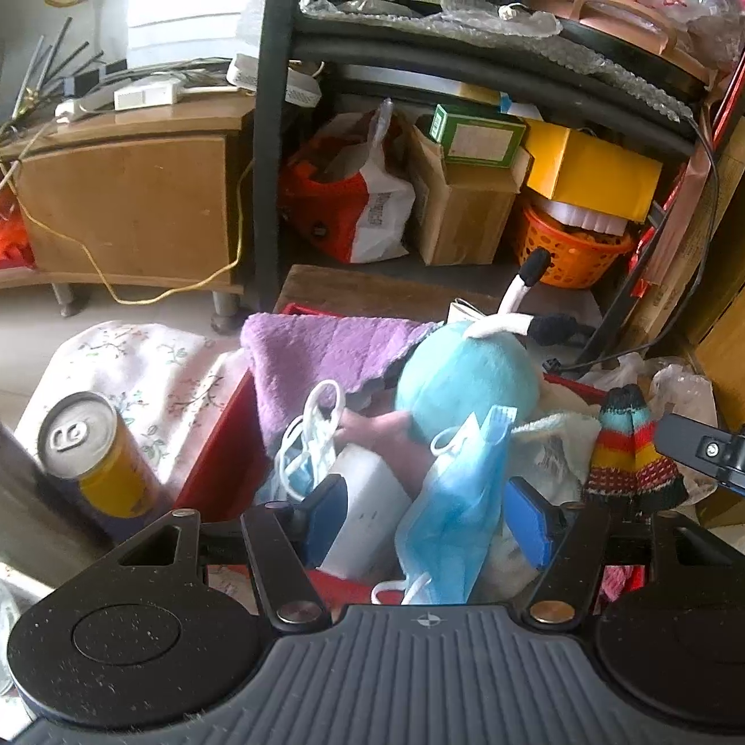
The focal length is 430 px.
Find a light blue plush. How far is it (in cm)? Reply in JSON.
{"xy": [453, 376], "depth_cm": 21.3}
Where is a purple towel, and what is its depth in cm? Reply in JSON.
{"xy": [293, 353], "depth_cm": 23.4}
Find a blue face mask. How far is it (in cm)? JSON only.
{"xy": [443, 536], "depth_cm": 22.0}
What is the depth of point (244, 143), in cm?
45.3
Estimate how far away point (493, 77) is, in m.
0.380
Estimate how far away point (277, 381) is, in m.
0.223
